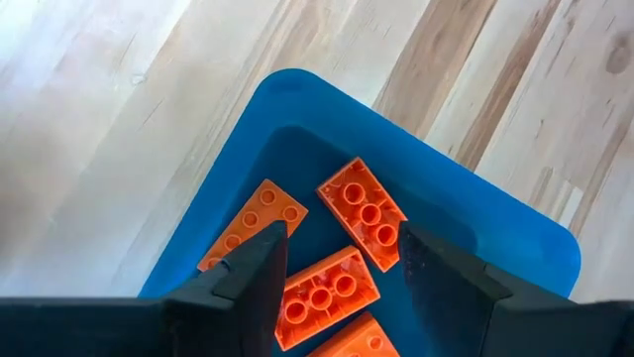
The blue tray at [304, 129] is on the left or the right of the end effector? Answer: left
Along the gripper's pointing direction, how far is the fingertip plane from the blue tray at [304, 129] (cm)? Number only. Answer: 10.6
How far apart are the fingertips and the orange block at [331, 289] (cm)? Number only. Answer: 9.9
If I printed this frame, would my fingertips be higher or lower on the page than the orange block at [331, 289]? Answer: higher
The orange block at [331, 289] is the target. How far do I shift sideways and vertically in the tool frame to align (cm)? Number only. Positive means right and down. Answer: (-0.3, 7.4)
